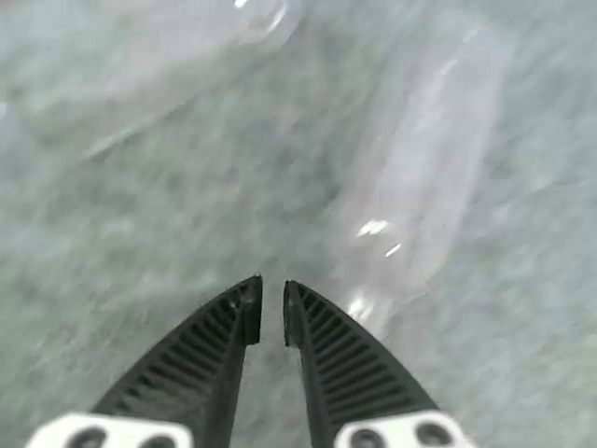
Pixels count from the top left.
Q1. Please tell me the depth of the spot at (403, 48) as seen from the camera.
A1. about 176 mm

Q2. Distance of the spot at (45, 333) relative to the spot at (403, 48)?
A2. about 166 mm

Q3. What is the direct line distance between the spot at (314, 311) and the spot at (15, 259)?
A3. about 87 mm

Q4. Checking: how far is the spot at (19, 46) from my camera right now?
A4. about 127 mm

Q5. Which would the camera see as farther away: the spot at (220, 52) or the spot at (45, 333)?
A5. the spot at (220, 52)

